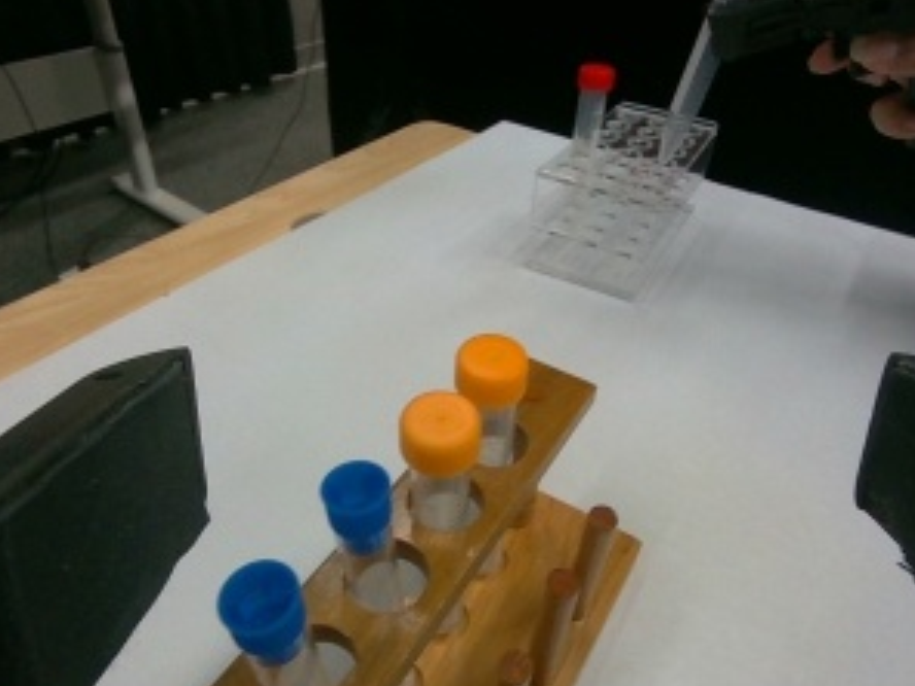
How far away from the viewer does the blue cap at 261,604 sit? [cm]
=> That's 13.5 cm.
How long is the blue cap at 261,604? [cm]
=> About 2.2 cm, I think.
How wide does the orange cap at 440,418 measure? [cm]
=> Around 2.0 cm, I'd say.
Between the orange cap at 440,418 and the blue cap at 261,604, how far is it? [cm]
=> Close to 6.1 cm.
